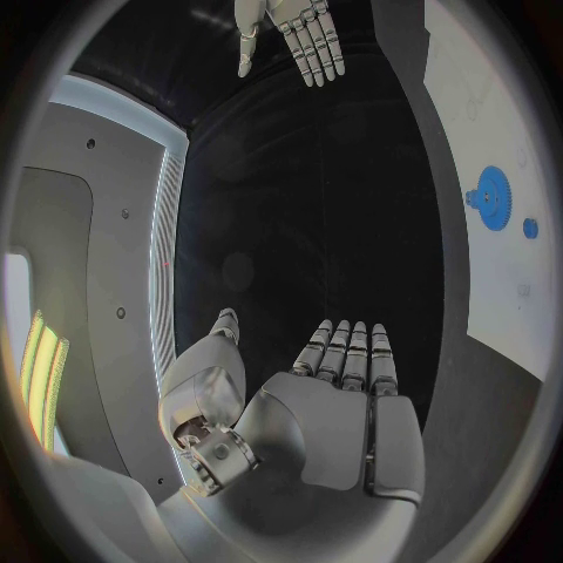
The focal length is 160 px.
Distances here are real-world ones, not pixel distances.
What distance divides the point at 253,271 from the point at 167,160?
4.174ft

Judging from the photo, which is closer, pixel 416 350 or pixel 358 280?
pixel 416 350

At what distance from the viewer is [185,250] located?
3.495 ft

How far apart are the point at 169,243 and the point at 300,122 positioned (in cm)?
123.3

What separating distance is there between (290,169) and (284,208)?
6.08 inches

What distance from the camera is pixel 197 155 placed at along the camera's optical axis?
41.09 inches

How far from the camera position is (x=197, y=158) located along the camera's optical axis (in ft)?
3.416

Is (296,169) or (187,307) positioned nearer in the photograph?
(296,169)

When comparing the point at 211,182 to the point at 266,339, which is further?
the point at 211,182

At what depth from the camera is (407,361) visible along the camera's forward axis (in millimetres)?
384

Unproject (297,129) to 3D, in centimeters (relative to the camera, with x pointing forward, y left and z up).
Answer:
(63.8, -6.9, 59.1)

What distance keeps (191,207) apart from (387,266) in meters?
1.269

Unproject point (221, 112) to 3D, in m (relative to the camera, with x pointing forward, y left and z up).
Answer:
(0.923, 0.489, 1.069)

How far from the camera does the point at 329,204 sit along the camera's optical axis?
1.889 ft

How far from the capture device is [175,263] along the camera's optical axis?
3.771 feet

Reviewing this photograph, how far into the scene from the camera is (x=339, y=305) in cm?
56.2

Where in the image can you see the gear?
[490,197]

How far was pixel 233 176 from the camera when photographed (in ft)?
2.719
